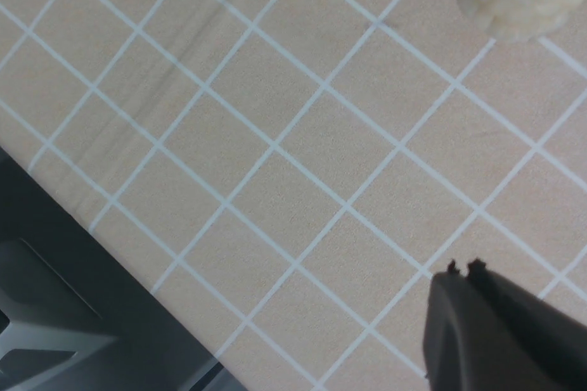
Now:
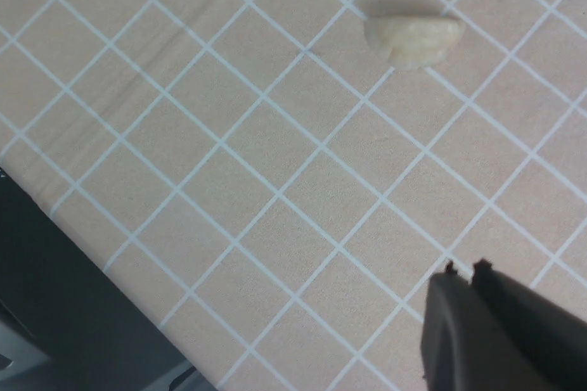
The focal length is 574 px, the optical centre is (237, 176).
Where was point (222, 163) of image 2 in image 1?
[277, 170]
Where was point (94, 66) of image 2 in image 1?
[121, 58]
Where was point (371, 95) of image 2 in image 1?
[464, 77]
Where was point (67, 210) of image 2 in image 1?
[106, 228]
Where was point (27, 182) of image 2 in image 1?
[60, 198]
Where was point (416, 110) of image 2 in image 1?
[525, 95]
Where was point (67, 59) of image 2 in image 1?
[91, 52]
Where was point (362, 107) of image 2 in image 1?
[453, 93]
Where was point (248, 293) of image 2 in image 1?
[314, 322]
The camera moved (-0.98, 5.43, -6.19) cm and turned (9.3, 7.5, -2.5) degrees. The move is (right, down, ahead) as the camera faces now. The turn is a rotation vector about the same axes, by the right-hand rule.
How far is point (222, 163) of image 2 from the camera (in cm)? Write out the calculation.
Match in image 1: (277, 170)
Lens distortion: small
Without the rotation = (277, 170) rotated by (-9.3, -7.5, 2.5) degrees = (200, 264)
Disparity in y = 264 - 163 = 101 px
Pixels from centre = 264 - 176 = 88 px
Depth = (focal length · move down - pixels from centre · move ahead) / disparity = (574 · 5.43 - 88 · (-6.19)) / 101 = (3116.82 - (-544.72)) / 101 = 3661.54 / 101 = 36.3 cm
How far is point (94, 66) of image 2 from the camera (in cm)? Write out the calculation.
Match in image 1: (121, 58)
Lens distortion: small
Without the rotation = (121, 58) rotated by (-9.3, -7.5, 2.5) degrees = (47, 144)
Disparity in y = 144 - 66 = 78 px
Pixels from centre = 144 - 176 = -32 px
Depth = (focal length · move down - pixels from centre · move ahead) / disparity = (574 · 5.43 - (-32) · (-6.19)) / 78 = (3116.82 - 198.08) / 78 = 2918.74 / 78 = 37.4 cm
